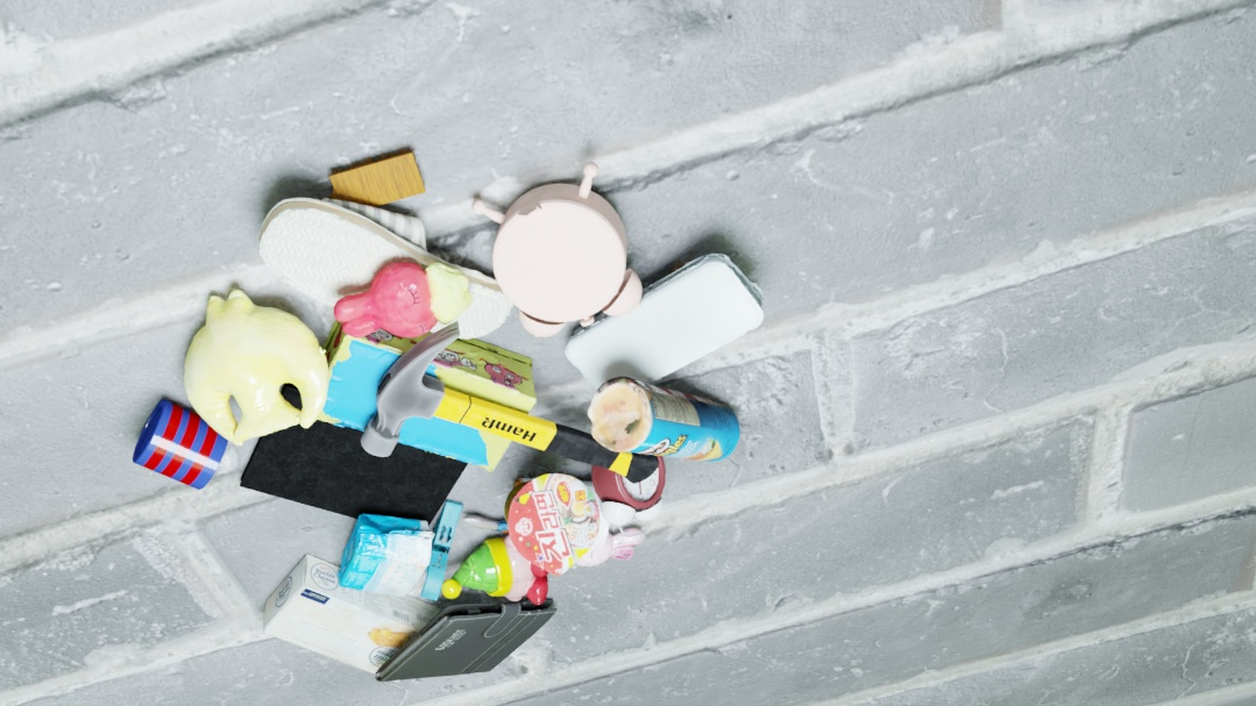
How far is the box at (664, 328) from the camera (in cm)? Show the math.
Edge pixels: (584, 378), (752, 281)
Actual size ~ 20.3 cm
Apparent size = sqrt((752 - 584)**2 + (378 - 281)**2) = 194 px
Focal length ~ 1070 px
Distance from the camera = focal length * actual size / apparent size = 1070 * 20.3 / 194 = 112.0 cm
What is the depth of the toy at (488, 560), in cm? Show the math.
Edge pixels: (441, 587), (547, 587)
Actual size ~ 13.2 cm
Apparent size = 547 - 441 = 106 px
Distance from the camera = focal length * actual size / apparent size = 1070 * 13.2 / 106 = 133.2 cm
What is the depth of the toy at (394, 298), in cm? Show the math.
Edge pixels: (338, 301), (471, 302)
Actual size ~ 12.9 cm
Apparent size = sqrt((471 - 338)**2 + (302 - 301)**2) = 133 px
Distance from the camera = focal length * actual size / apparent size = 1070 * 12.9 / 133 = 103.8 cm
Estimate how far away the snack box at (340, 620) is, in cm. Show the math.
Edge pixels: (276, 587), (407, 639)
Actual size ~ 18.3 cm
Apparent size = sqrt((407 - 276)**2 + (639 - 587)**2) = 141 px
Distance from the camera = focal length * actual size / apparent size = 1070 * 18.3 / 141 = 138.9 cm
